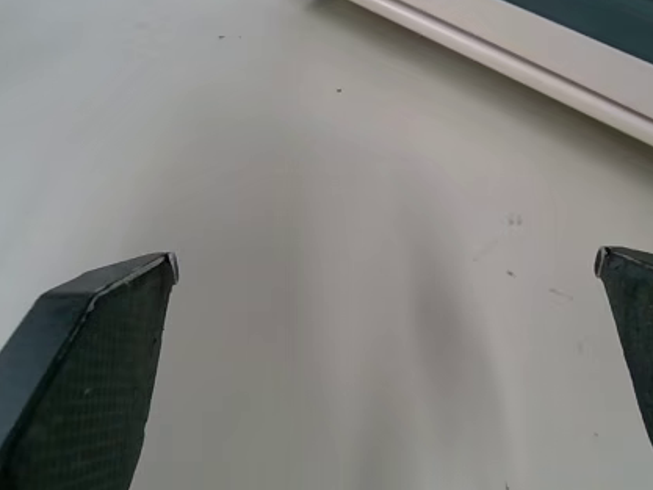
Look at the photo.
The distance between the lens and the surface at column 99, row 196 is 0.225 m.
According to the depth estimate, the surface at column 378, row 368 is 0.173 m from the camera.
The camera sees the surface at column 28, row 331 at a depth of 0.071 m.
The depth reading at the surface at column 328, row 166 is 0.242 m.
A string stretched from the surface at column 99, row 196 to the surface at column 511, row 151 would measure 0.159 m.
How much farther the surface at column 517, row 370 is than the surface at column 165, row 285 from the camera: 0.072 m.
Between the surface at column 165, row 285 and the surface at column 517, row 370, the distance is 0.110 m.
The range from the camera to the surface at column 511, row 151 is 0.247 m.
